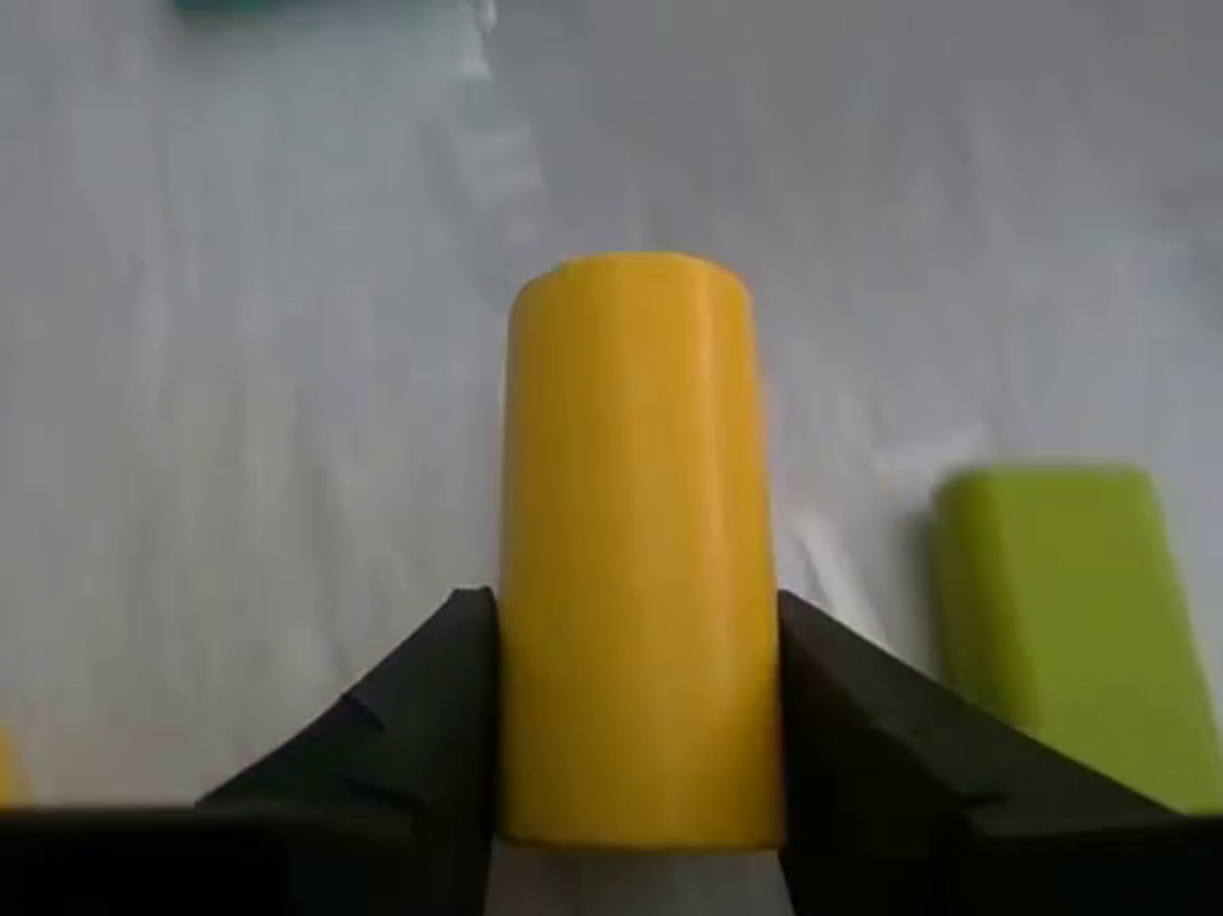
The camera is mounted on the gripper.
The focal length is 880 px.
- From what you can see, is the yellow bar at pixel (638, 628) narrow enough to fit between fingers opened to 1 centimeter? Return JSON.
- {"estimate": false}
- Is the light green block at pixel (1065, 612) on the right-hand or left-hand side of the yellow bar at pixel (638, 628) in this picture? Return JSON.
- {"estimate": "right"}
